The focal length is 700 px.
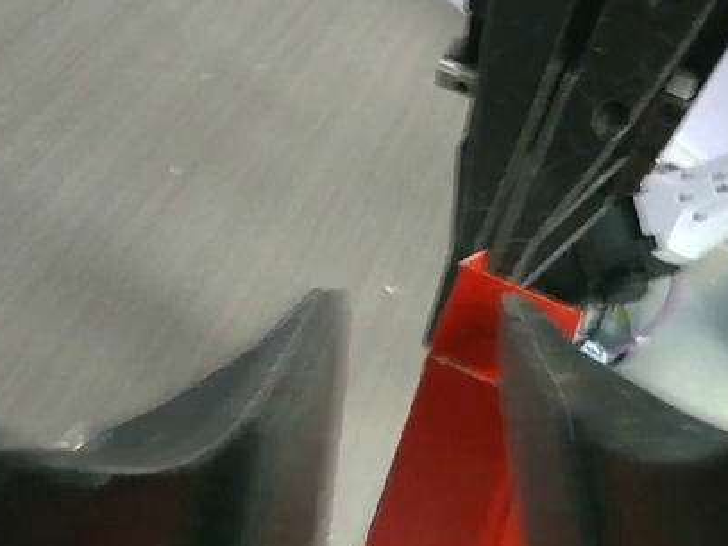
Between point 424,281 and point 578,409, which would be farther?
point 424,281

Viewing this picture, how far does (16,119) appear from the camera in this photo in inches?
19.92

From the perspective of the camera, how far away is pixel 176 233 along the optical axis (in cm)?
52.6

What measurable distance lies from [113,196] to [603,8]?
432 millimetres

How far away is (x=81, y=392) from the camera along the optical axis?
18.26 inches

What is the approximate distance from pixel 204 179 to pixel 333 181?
0.109m

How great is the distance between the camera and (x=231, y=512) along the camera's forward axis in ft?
0.214

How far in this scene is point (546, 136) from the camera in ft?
0.564

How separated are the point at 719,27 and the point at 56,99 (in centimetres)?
47.7

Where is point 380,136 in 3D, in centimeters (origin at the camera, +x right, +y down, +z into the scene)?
(1.5, -12.5, 63.9)

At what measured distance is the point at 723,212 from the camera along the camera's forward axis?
47.7 cm

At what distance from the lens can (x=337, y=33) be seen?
662mm

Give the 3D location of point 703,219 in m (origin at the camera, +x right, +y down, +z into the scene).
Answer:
(0.247, -0.038, 0.487)

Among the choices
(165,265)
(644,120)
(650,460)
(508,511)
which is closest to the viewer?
(650,460)

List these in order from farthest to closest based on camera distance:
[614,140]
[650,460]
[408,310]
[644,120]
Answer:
1. [408,310]
2. [644,120]
3. [614,140]
4. [650,460]

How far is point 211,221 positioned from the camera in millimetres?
541

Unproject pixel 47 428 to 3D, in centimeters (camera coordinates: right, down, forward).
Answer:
(-18.9, 9.2, 44.9)

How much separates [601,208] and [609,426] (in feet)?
0.538

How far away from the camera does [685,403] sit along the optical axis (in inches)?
26.74

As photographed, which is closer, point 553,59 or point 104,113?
point 553,59

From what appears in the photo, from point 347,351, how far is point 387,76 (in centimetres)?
27.9

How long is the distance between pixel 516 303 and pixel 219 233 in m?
0.434

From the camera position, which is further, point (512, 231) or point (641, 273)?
point (641, 273)
